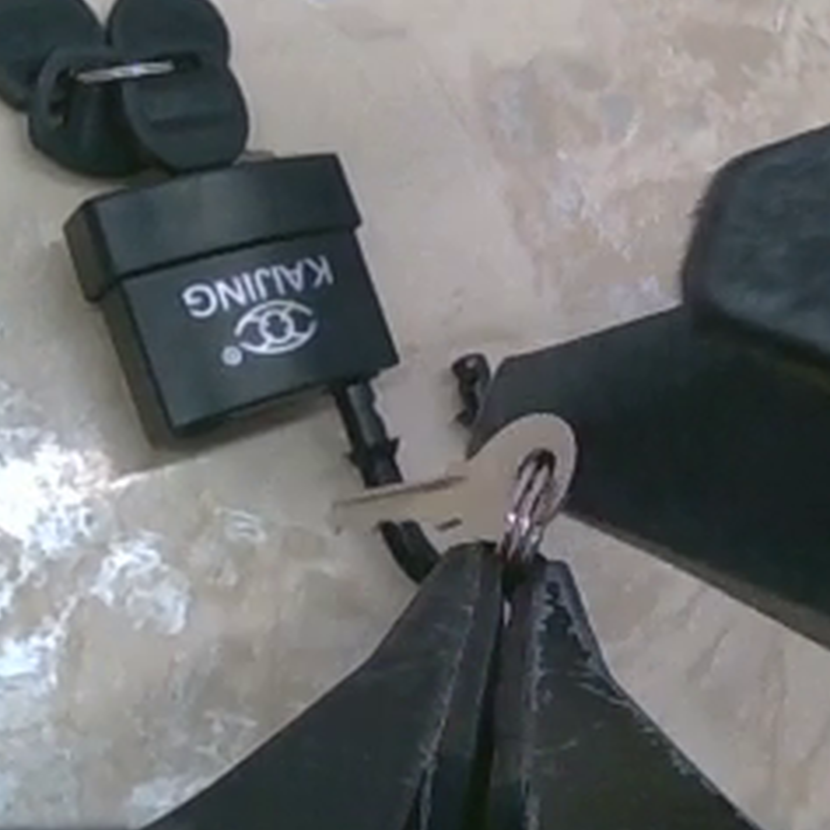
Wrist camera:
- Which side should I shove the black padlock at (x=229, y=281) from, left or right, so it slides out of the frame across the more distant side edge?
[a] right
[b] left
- [b]
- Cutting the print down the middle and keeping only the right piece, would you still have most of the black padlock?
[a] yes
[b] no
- [b]
